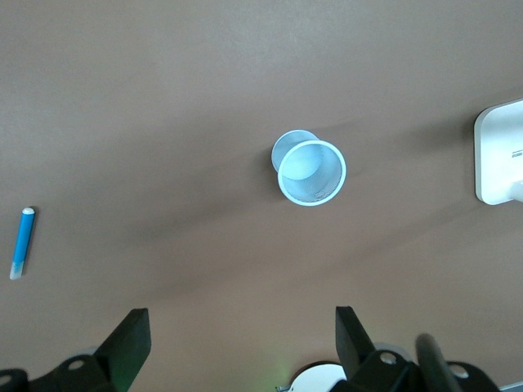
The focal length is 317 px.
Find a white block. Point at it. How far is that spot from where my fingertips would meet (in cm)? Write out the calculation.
Where the fingertips would meet: at (242, 312), depth ~ 16.4 cm
White block: at (500, 155), depth ~ 51.2 cm
Forward = object depth - fingertip depth = 51.2 - 16.4 = 34.8 cm
Right of the fingertips ~ 39.8 cm
Down from the fingertips ~ -12.8 cm
Total distance = sqrt(forward**2 + right**2 + down**2) = sqrt(34.8**2 + 39.8**2 + (-12.8)**2) = 54.4 cm
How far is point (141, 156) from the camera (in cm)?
47.9
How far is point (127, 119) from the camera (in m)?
0.46
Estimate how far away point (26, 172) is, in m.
0.47
